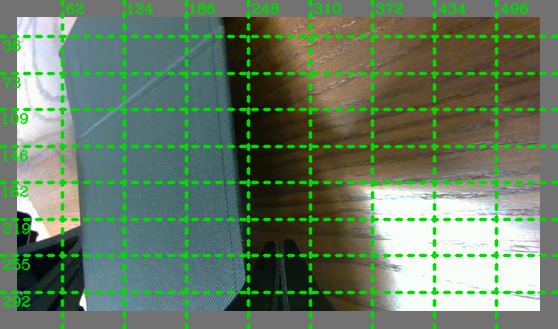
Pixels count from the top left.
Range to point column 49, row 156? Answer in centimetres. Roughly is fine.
40
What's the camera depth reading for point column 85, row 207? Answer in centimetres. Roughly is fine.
21
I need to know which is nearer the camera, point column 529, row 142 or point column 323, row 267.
point column 529, row 142
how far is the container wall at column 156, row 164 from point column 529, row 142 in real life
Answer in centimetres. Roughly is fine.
15
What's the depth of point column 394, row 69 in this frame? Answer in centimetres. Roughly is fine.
8
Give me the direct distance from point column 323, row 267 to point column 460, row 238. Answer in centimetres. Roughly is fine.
6
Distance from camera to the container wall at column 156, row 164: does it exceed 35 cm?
No
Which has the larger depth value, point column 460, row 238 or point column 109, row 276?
point column 109, row 276
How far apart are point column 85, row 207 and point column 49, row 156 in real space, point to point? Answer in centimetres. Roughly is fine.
28
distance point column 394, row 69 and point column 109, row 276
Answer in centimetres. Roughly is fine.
22
